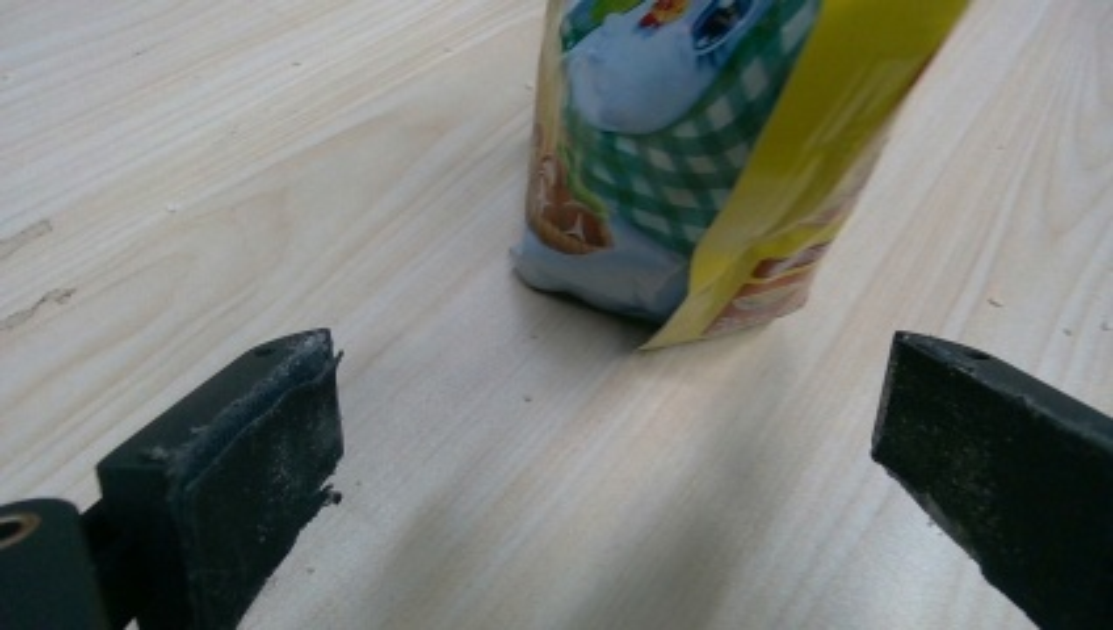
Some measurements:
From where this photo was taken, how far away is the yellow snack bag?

Depth: 8.9 centimetres.

